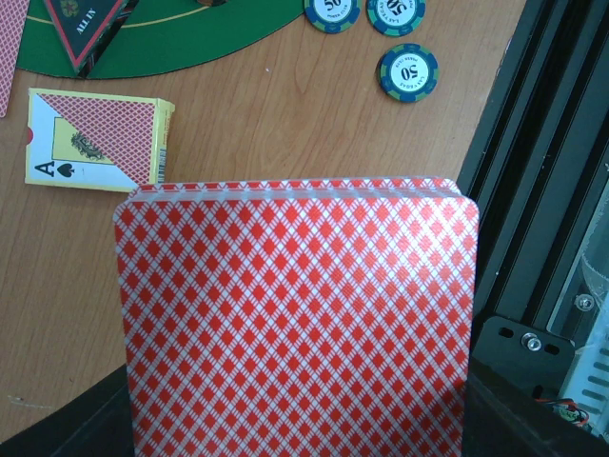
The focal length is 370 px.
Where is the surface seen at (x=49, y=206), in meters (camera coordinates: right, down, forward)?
(-0.185, -0.018, 0.272)

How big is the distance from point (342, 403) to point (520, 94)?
28.7 cm

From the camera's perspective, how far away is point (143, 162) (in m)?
0.247

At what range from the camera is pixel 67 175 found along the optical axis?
249 mm

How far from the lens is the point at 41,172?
24.9 cm

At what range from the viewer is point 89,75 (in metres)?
0.264

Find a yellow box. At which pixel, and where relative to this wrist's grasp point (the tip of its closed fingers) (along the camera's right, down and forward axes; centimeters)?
(100,138), offset (-13.5, -9.6, 15.3)

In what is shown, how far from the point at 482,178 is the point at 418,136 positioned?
0.208 feet

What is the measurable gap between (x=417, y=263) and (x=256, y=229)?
0.096 ft

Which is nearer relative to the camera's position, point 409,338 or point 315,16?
point 409,338

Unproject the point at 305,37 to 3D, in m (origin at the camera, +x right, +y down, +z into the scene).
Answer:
(0.004, -0.136, 0.261)

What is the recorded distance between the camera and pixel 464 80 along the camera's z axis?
0.853 feet

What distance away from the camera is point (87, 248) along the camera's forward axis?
0.273m

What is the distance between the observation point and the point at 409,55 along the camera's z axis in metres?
0.254

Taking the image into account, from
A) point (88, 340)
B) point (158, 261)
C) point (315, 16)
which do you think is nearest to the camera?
point (158, 261)

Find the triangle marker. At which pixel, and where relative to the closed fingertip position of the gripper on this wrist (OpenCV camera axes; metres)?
[88,21], offset (-0.146, -0.177, 0.156)

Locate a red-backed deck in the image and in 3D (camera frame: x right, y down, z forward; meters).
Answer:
(296, 325), at (-0.001, 0.017, 0.067)

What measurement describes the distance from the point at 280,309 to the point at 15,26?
1.059 feet

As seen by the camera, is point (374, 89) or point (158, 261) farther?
point (374, 89)

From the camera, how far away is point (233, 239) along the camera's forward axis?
64 millimetres
